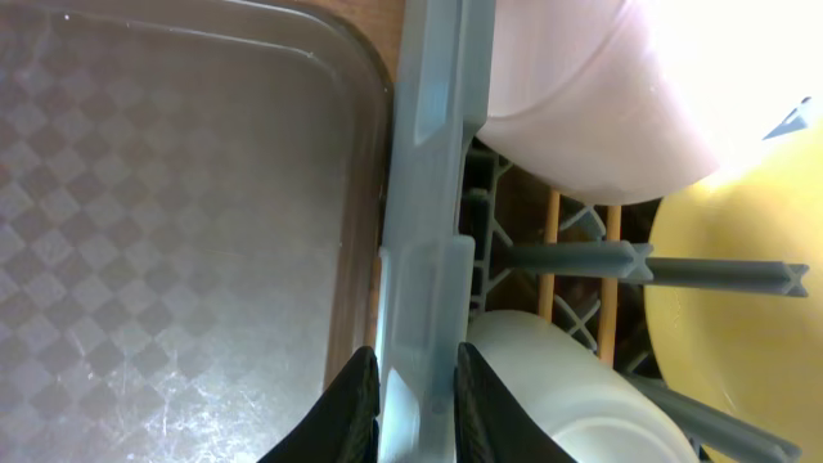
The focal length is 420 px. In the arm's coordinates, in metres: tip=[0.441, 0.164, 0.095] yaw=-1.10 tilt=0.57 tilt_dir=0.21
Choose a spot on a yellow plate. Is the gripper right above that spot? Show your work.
Yellow plate: pixel (736, 341)
Spot straight below the gripper: (406, 382)
Gap right in the picture ~ 0.148 m
Gap up in the picture ~ -0.002 m
Picture right, in the arm's axes = (cos(yaw), sin(yaw)) = (cos(-1.10), sin(-1.10)) = (0.454, -0.891)
Picture up, in the arm's axes = (-sin(yaw), cos(yaw)) = (0.891, 0.454)
Move = gap right * picture right + gap up * picture up = 0.148 * (0.454, -0.891) + (-0.002) * (0.891, 0.454) = (0.065, -0.133) m
Target = tip + move = (0.441, 0.164) + (0.065, -0.133) = (0.506, 0.031) m
Distance to move = sqrt(0.065**2 + (-0.133)**2) = 0.148 m
Lined up (within 0.02 m)? 0.148 >= 0.02, so no
